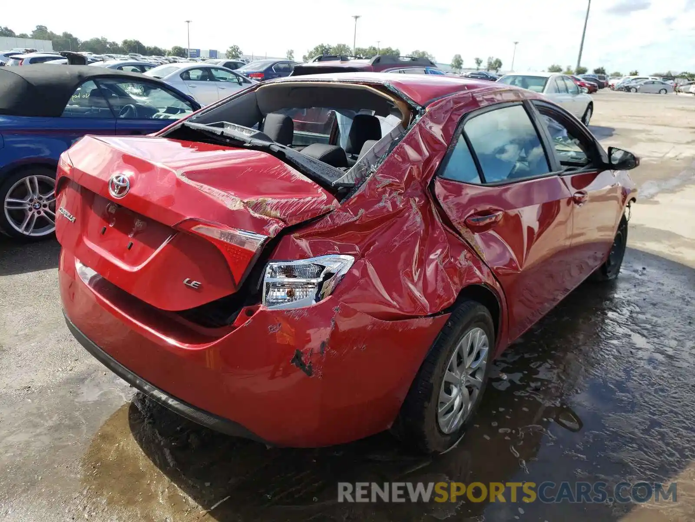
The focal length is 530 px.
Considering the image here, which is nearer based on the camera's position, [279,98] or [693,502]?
[693,502]

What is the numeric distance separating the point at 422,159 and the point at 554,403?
1.63 metres

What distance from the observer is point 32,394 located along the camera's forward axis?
279 cm

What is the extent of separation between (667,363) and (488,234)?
1.87 m

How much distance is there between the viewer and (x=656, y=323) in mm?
3965

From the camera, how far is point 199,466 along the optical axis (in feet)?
7.63

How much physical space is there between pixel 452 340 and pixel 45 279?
11.5ft

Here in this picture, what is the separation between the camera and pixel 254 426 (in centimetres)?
184

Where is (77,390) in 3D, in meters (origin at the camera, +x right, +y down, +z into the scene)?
(-1.45, 0.69, 2.85)

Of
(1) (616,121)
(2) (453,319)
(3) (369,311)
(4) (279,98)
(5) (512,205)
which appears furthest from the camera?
(1) (616,121)

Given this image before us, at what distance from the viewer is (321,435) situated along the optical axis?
75.9 inches

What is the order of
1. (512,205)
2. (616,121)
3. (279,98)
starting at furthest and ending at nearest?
(616,121), (279,98), (512,205)

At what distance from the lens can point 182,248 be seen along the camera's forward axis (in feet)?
6.08

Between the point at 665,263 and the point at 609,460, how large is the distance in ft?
11.3

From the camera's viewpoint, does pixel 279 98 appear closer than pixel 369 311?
No

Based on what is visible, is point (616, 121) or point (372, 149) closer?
point (372, 149)

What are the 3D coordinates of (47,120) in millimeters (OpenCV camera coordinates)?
(-2792, -1306, 4938)

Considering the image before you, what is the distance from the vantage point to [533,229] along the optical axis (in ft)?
9.24

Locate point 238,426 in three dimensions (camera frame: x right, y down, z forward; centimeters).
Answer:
(-38, 58, 185)

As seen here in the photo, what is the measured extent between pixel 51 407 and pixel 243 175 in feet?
5.63

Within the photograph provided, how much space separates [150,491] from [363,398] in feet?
3.30

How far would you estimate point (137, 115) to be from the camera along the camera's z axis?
19.3ft

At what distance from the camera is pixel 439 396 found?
7.47ft
